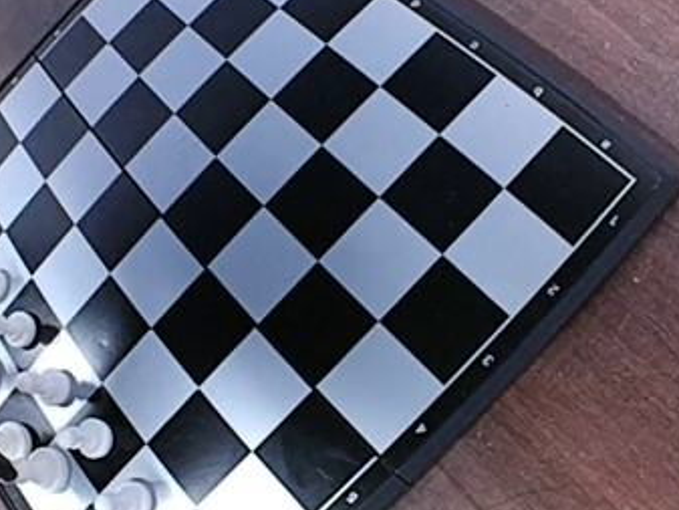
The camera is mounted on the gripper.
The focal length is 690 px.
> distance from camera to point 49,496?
25.6 centimetres
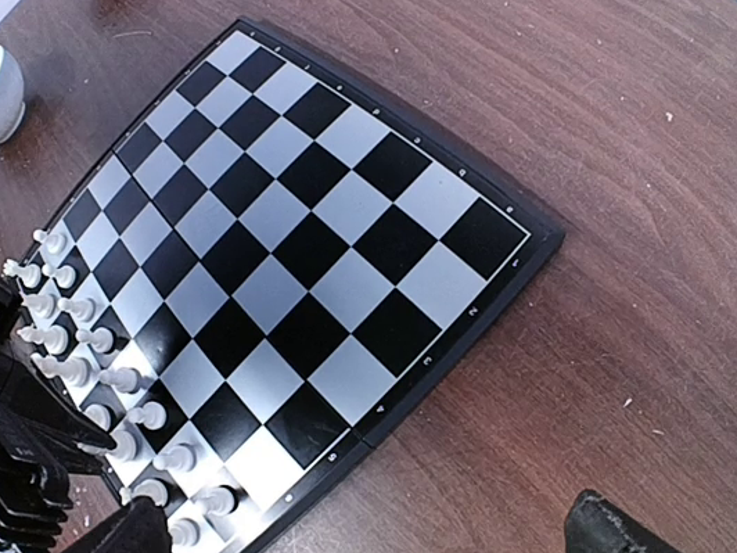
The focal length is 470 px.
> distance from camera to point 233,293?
24.9 centimetres
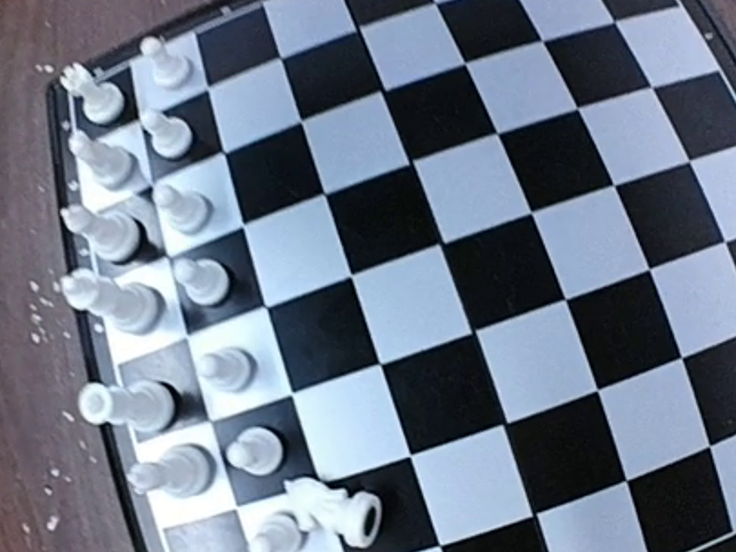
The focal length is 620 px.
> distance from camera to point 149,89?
24.2 centimetres
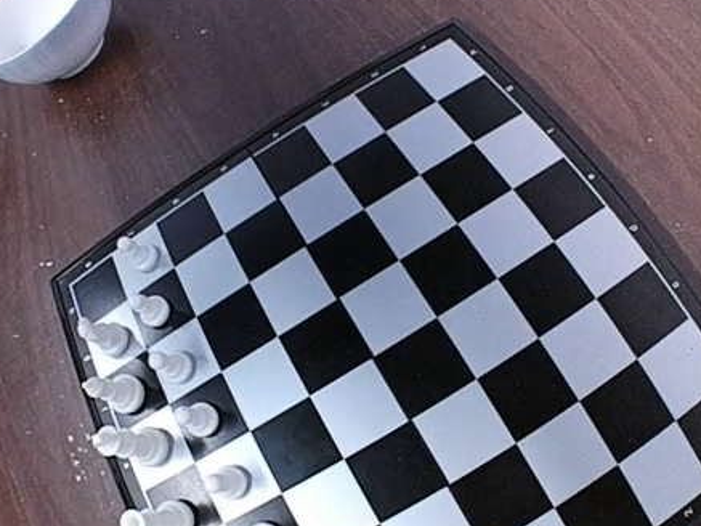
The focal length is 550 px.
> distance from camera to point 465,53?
28.0 centimetres
